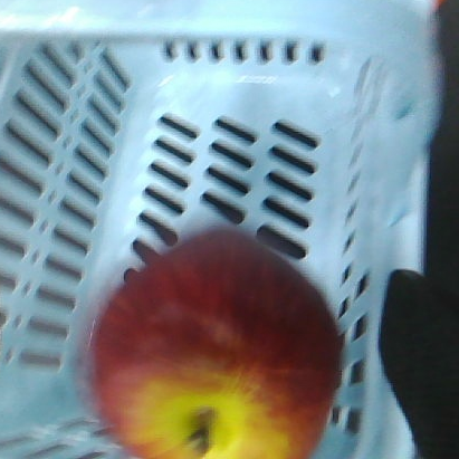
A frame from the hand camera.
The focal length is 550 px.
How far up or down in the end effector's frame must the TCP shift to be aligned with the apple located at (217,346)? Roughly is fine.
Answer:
23 mm down.
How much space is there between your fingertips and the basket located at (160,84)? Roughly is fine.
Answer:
approx 296 mm
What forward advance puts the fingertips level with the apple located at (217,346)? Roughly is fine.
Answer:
Roughly 18 mm.
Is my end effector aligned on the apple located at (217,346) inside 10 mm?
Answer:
No
